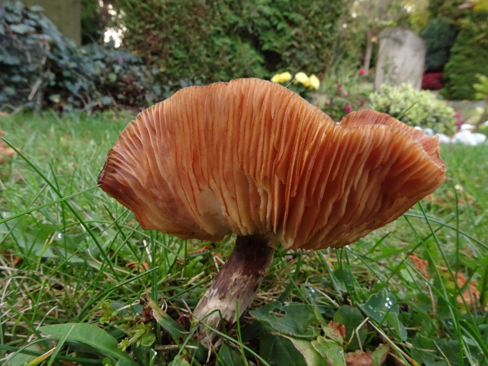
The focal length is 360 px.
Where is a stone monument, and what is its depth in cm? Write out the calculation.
Location: (399, 58)
Opposite edges: (396, 85), (402, 29)
Apparent size = √((402 − 396)² + (85 − 29)²) = 56 px
Real size ≈ 68.5 cm
Distance from the camera = focal length × real size ÷ apparent size = 360 × 68.5 ÷ 56 = 440.4 cm
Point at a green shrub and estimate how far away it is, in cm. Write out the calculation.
Location: (418, 111)
Opposite edges: (371, 93), (455, 121)
Apparent size = √((455 − 371)² + (121 − 93)²) = 89 px
Real size ≈ 71.1 cm
Distance from the camera = focal length × real size ÷ apparent size = 360 × 71.1 ÷ 89 = 287.6 cm
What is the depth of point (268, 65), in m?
3.084
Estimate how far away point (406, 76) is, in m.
4.430
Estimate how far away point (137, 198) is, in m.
0.456
